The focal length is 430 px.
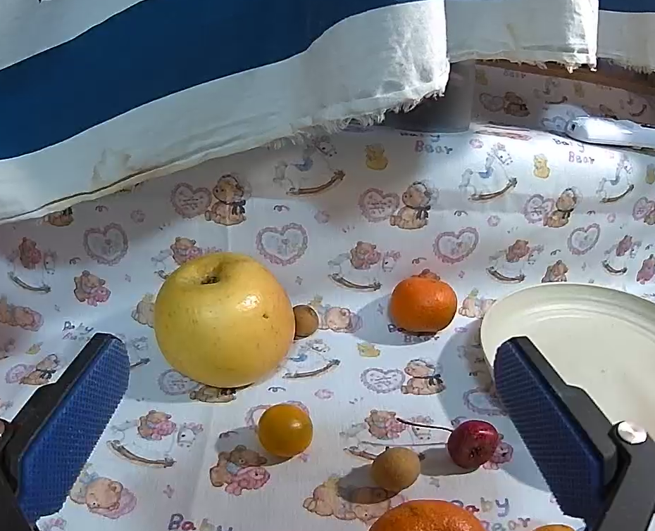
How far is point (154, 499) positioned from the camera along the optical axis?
0.585 ft

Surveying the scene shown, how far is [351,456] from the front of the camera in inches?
8.48

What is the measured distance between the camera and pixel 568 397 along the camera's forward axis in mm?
79

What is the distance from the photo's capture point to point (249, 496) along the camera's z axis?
188 millimetres

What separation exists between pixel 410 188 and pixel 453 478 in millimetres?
192

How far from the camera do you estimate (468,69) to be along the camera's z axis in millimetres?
298

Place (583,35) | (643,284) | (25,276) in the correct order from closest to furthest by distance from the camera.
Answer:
(583,35)
(25,276)
(643,284)

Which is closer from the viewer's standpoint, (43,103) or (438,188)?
(43,103)

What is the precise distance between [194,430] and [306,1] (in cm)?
24.6

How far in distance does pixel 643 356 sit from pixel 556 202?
145mm

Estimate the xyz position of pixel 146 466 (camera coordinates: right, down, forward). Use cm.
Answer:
(-9.3, 10.9, 19.7)

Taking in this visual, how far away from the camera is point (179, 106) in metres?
0.22

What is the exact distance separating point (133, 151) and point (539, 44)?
0.26 meters

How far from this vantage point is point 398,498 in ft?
0.62

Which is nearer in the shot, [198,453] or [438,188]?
[198,453]

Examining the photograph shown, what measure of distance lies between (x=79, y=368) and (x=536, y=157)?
0.32 m

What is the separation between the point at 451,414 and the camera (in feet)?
0.80

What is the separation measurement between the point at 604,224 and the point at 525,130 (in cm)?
11.3

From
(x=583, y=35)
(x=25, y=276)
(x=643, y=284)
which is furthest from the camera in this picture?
(x=643, y=284)

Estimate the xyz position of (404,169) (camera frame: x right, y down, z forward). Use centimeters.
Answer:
(5.4, -6.5, 29.0)

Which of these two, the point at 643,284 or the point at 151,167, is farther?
the point at 643,284

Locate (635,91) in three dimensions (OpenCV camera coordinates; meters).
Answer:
(0.395, -0.203, 0.412)

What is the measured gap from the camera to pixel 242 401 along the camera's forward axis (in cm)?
25.2
